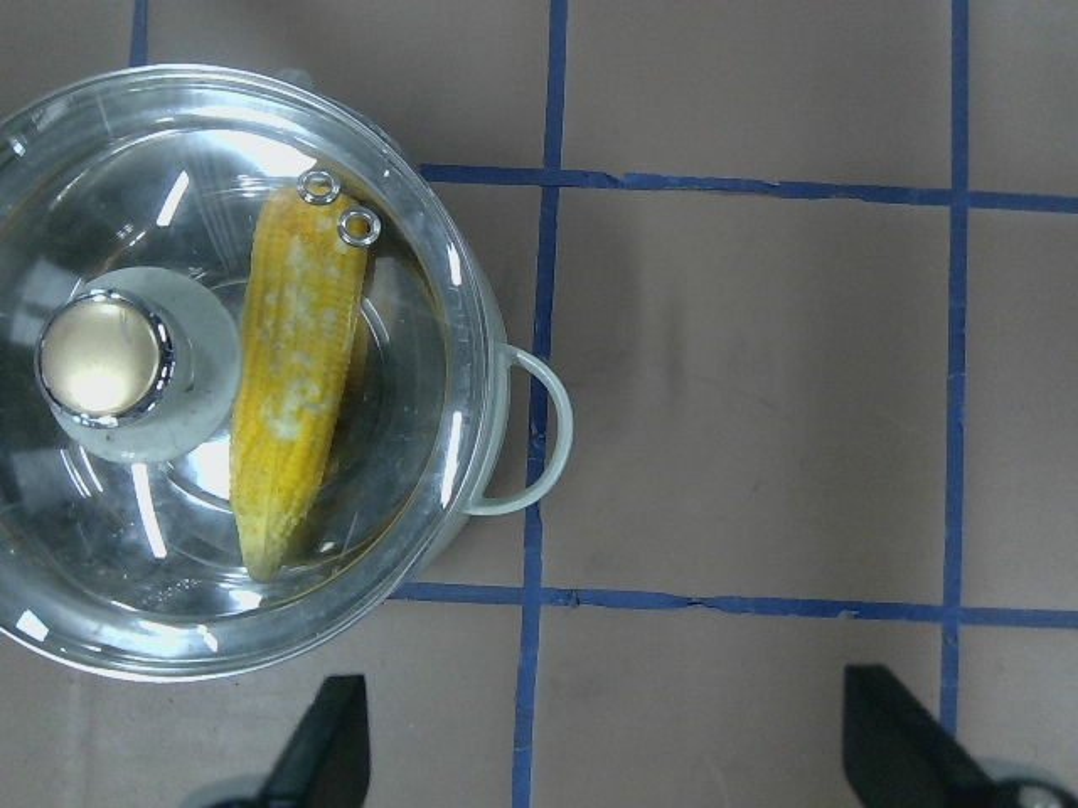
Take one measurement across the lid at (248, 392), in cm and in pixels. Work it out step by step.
True span ≈ 23.8 cm
Edge pixels: (248, 74), (248, 669)
Apparent span = 669 - 74 = 595 px
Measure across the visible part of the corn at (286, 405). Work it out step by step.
True span ≈ 17.1 cm
Edge pixels: (260, 580), (317, 205)
Apparent span = √((317 - 260)² + (580 - 205)²) = 379 px
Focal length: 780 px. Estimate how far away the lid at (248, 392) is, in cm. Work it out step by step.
Distance = focal length × true span / apparent span = 780 × 23.8 / 595 = 31.2 cm
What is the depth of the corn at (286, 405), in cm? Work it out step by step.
Distance = focal length × true span / apparent span = 780 × 17.1 / 379 = 35.2 cm
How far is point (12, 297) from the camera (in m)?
0.338
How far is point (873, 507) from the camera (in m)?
0.437
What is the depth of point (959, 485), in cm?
43.8
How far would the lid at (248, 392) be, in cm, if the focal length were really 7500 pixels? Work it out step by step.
Distance = focal length × true span / apparent span = 7500 × 23.8 / 595 = 300.0 cm
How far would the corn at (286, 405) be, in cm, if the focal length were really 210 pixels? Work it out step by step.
Distance = focal length × true span / apparent span = 210 × 17.1 / 379 = 9.5 cm
